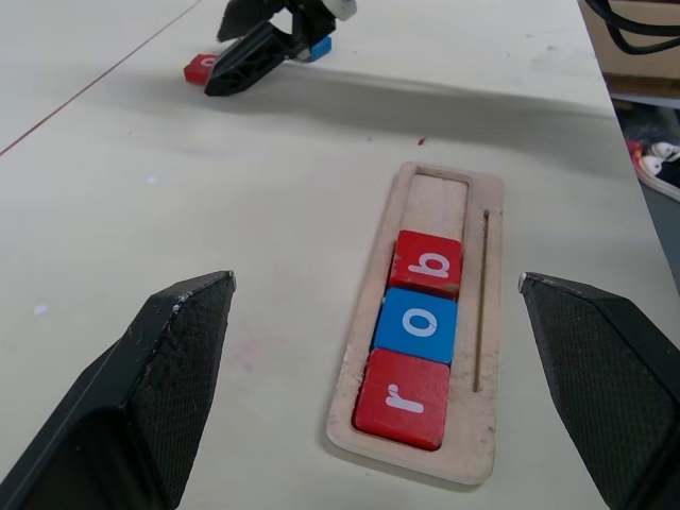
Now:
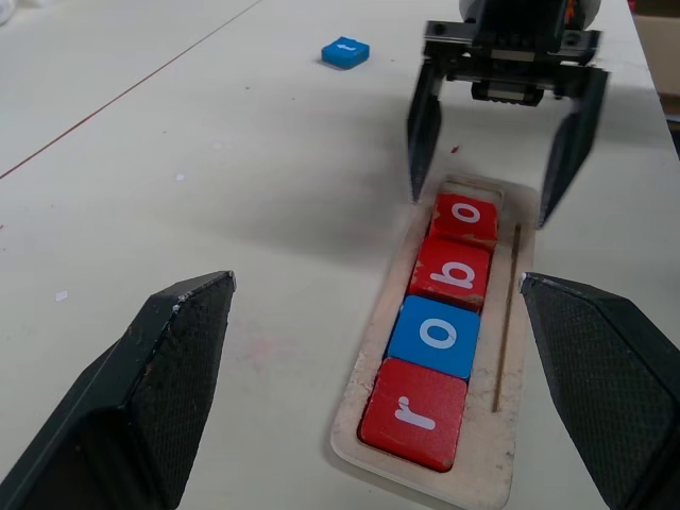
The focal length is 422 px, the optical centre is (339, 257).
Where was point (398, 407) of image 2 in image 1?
[389, 394]
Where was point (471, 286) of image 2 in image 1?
[446, 275]
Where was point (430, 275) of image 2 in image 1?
[408, 267]
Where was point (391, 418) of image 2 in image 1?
[382, 405]
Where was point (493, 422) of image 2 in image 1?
[475, 401]
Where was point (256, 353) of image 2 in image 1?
[247, 353]
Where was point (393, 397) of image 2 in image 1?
[383, 386]
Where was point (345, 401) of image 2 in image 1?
[338, 392]
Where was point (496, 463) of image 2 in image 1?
[480, 438]
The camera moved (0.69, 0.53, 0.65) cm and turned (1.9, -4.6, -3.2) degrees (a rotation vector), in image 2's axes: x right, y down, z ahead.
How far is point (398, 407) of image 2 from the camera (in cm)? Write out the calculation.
In image 1: (389, 394)
Lens distortion: small
Without the rotation = (389, 394) rotated by (-1.9, 4.6, 3.2) degrees = (416, 415)
Shift in x = 416 − 398 = 18 px
Pixels from centre = 416 − 339 = 77 px
Depth = (focal length × move right − pixels from centre × move ahead) ÷ shift = (422 × 0.69 − 77 × 0.65) ÷ 18 = (291.18 − 50.05) ÷ 18 = 241.13 ÷ 18 = 13.4 cm
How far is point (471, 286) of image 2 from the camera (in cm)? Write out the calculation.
In image 1: (446, 275)
Lens distortion: small
Without the rotation = (446, 275) rotated by (-1.9, 4.6, 3.2) degrees = (482, 297)
Shift in x = 482 − 471 = 11 px
Pixels from centre = 482 − 339 = 143 px
Depth = (focal length × move right − pixels from centre × move ahead) ÷ shift = (422 × 0.69 − 143 × 0.65) ÷ 11 = (291.18 − 92.95) ÷ 11 = 198.23 ÷ 11 = 18.0 cm
